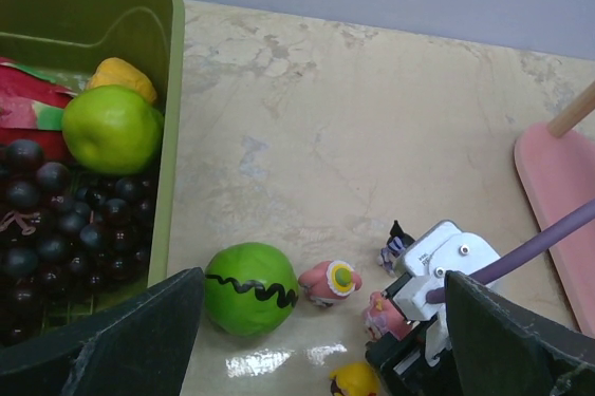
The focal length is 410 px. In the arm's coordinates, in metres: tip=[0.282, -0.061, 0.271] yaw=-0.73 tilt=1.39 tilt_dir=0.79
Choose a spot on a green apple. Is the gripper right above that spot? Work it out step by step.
Green apple: pixel (111, 128)
Where the gripper would land: (249, 384)
Offset right in the image ≈ -0.133 m
Offset up in the image ≈ 0.155 m
Image right, in the arm's axes = (cos(yaw), sin(yaw)) = (cos(-0.73), sin(-0.73)) = (0.745, -0.667)
Image up, in the arm's axes = (-sin(yaw), cos(yaw)) = (0.667, 0.745)
Move = offset right × image right + offset up × image up = -0.133 × (0.745, -0.667) + 0.155 × (0.667, 0.745) = (0.004, 0.204) m
New position = tip + move = (0.282, -0.061) + (0.004, 0.204) = (0.286, 0.143) m
Distance to move = √(0.004² + 0.204²) = 0.204 m
Lined up (within 0.02 m)? 0.204 ≥ 0.02, so no
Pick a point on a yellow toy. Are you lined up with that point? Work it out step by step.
Yellow toy: pixel (355, 387)
Where the gripper would land: (249, 384)
Offset right in the image ≈ 0.081 m
Offset up in the image ≈ -0.005 m
Image right, in the arm's axes = (cos(yaw), sin(yaw)) = (cos(-0.73), sin(-0.73)) = (0.745, -0.667)
Image up, in the arm's axes = (-sin(yaw), cos(yaw)) = (0.667, 0.745)
Move = offset right × image right + offset up × image up = 0.081 × (0.745, -0.667) + (-0.005) × (0.667, 0.745) = (0.057, -0.058) m
New position = tip + move = (0.282, -0.061) + (0.057, -0.058) = (0.339, -0.119) m
Distance to move = √(0.057² + (-0.058)²) = 0.081 m
Lined up (within 0.02 m)? 0.081 ≥ 0.02, so no
